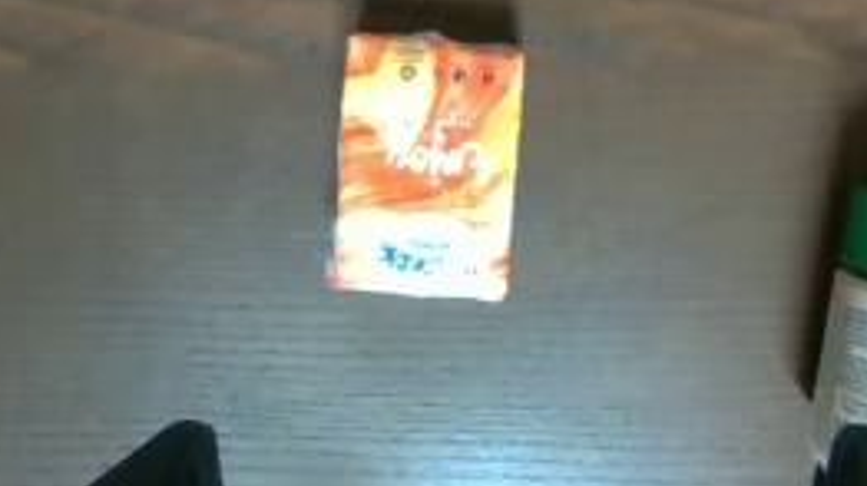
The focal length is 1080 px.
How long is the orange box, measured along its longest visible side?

7.4 cm

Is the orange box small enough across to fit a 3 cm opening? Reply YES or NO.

NO

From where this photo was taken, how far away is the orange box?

30.8 cm

